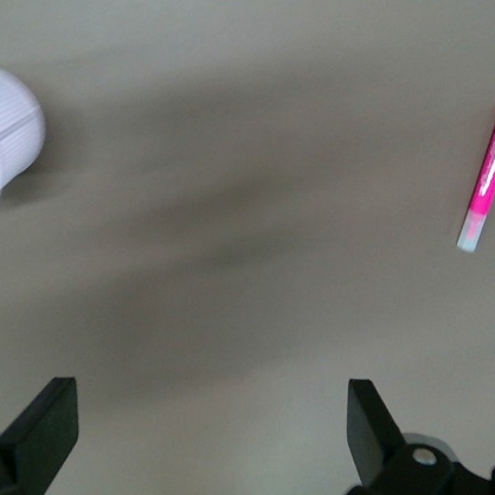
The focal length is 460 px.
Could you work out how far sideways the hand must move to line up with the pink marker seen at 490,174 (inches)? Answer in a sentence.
The side offset from the fingertips to the pink marker seen at 490,174 works out to 8.4 inches to the right.
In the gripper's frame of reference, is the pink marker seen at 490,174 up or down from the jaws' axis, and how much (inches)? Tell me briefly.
Shift 3.0 inches up.
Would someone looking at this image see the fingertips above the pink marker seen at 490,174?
No.
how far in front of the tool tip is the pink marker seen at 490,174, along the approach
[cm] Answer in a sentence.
Counting only the direction the gripper points, the pink marker seen at 490,174 is ahead of the jaw tips by 22.0 centimetres.
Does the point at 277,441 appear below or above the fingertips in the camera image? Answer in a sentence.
In the camera image, the point at 277,441 is below the fingertips.
